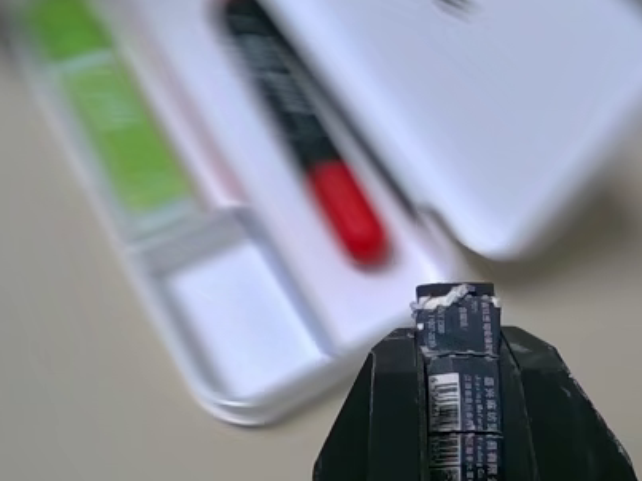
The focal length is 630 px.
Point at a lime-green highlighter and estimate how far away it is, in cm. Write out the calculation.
Position in the image: (153, 196)
Edge pixels: (78, 122), (141, 91)
Apparent size = √((141 − 78)² + (122 − 91)²) = 70 px
Real size ≈ 2.3 cm
Depth = focal length × real size ÷ apparent size = 630 × 2.3 ÷ 70 = 20.7 cm
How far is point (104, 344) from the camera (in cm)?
18.4
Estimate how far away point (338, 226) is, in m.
0.195
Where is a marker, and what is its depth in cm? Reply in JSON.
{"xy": [348, 211], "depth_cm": 19.5}
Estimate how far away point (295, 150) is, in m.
0.206
